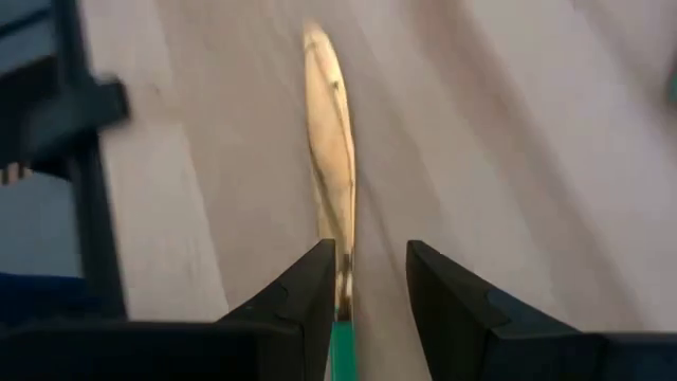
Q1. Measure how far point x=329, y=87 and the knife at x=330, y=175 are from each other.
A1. 3.9 centimetres

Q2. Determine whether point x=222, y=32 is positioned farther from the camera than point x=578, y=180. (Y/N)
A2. Y

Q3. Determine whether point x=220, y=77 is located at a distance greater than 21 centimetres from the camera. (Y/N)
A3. N

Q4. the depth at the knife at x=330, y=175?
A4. 13.7 centimetres

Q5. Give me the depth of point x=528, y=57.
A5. 14.0 centimetres

